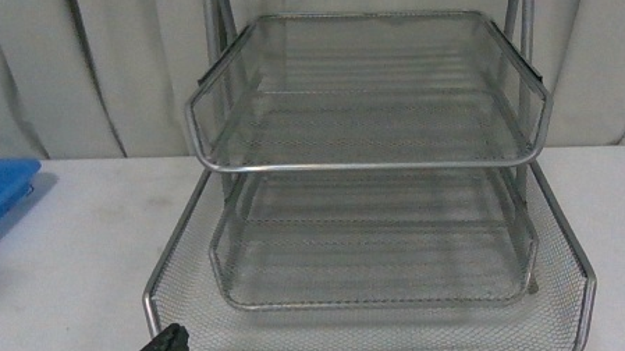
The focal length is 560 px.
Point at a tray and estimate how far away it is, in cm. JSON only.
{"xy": [400, 89], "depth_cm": 68.1}
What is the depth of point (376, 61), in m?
0.672
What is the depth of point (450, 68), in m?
0.677
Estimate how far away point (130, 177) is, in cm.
70.1
